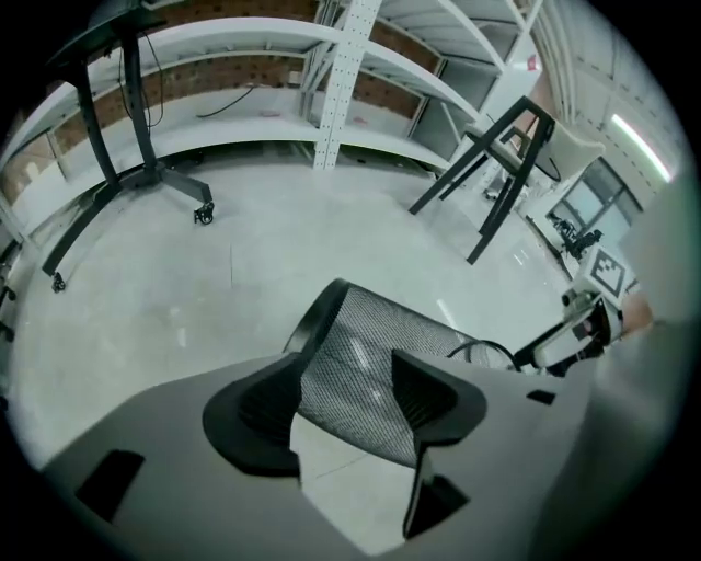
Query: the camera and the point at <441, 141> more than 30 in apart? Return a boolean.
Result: true
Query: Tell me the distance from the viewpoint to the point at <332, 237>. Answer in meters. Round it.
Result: Looks like 0.48 m.
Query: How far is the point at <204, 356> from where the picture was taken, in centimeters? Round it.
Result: 23 cm or so.
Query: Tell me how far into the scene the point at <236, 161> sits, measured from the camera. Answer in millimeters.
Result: It's 613 mm away.
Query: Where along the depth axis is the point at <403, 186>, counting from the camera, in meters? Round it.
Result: Roughly 0.86 m from the viewpoint.
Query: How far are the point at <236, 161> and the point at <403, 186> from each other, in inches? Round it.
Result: My estimate is 35 in.
